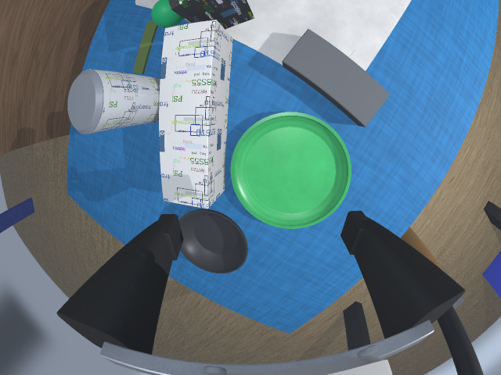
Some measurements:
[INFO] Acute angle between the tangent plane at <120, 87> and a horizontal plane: 90 degrees
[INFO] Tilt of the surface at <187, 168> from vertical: 90 degrees
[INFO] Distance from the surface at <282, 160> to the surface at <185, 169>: 4 inches
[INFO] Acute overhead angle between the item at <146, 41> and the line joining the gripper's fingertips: 73 degrees
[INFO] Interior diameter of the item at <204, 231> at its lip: 4 inches
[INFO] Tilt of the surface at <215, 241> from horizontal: 0 degrees
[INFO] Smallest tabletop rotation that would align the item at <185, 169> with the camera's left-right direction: 86 degrees
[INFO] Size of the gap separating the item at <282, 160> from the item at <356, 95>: 1 inch
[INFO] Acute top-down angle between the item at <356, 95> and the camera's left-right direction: 35 degrees
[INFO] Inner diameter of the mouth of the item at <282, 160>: 5 inches
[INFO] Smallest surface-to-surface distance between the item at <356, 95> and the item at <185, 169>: 2 inches
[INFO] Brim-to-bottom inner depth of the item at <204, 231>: 1 inch
